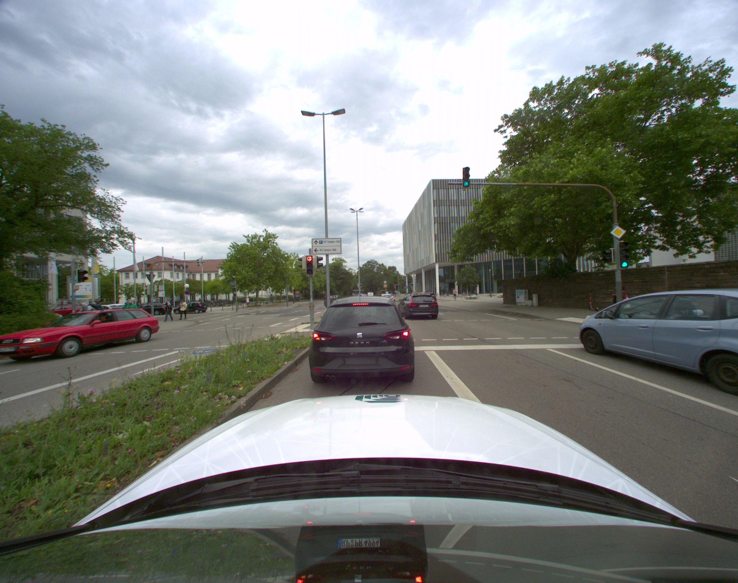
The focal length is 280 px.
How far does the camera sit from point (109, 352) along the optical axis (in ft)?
29.9

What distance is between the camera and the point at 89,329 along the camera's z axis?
9.16 metres

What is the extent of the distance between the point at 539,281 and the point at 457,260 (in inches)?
256

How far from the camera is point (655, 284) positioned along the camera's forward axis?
13530 mm

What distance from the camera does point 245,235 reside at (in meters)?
43.8

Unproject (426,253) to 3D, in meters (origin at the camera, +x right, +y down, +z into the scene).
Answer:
(13.87, -9.46, 73.08)

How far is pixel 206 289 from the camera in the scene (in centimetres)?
5686

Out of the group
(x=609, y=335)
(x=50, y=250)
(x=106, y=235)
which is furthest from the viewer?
(x=106, y=235)

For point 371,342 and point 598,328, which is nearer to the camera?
point 371,342

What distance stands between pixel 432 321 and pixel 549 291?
1216cm

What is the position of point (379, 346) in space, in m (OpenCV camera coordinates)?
(0.08, 0.84, 4.18)

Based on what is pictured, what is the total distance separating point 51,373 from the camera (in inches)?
251

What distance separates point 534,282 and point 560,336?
15.3 metres

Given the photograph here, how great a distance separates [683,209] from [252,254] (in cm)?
4606

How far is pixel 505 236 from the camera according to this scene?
66.0 ft

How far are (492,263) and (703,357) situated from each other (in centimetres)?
6713

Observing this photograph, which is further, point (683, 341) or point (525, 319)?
point (525, 319)

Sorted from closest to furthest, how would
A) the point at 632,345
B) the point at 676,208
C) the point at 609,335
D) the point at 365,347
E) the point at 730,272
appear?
1. the point at 365,347
2. the point at 632,345
3. the point at 609,335
4. the point at 730,272
5. the point at 676,208

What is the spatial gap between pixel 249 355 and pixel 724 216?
26.6 m

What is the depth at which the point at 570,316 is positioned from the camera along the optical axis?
14.9m

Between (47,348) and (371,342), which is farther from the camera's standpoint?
(47,348)

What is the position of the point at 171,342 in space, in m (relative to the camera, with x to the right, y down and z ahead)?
(-7.85, 2.01, 10.69)

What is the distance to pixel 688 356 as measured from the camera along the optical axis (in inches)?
175
